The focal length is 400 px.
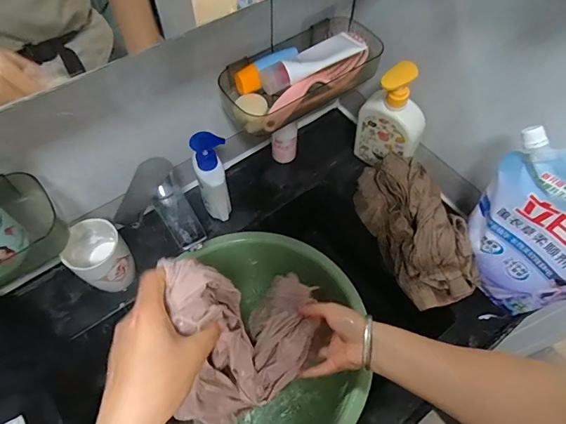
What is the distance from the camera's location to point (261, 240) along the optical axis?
64.9 centimetres

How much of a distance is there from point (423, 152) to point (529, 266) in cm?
24.8

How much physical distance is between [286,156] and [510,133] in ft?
1.169

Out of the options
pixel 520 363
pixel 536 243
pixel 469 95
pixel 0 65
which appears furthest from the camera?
pixel 469 95

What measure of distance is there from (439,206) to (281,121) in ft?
0.853

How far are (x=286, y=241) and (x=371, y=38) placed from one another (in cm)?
34.3

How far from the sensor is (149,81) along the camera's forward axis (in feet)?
1.679

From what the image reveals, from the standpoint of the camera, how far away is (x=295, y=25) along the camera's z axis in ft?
1.984

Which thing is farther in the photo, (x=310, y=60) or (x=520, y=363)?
(x=310, y=60)

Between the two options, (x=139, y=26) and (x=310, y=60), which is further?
(x=139, y=26)

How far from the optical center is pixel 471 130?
597 mm

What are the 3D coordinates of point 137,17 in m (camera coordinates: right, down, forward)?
(-0.260, -0.346, 0.712)

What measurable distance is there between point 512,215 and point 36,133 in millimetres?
598

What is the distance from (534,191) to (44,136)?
59.2cm

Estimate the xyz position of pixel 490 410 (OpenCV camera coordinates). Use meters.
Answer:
(0.190, 0.181, 0.365)

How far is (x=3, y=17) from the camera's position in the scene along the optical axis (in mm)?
644

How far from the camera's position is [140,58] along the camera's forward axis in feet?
1.620

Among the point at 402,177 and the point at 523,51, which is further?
the point at 402,177

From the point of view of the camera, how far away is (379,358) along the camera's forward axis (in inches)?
17.71

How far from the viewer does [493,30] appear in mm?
493

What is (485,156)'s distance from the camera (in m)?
0.605

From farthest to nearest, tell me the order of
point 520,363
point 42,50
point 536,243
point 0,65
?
point 42,50
point 536,243
point 0,65
point 520,363

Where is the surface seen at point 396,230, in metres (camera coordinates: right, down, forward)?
(0.170, 0.028, 0.599)
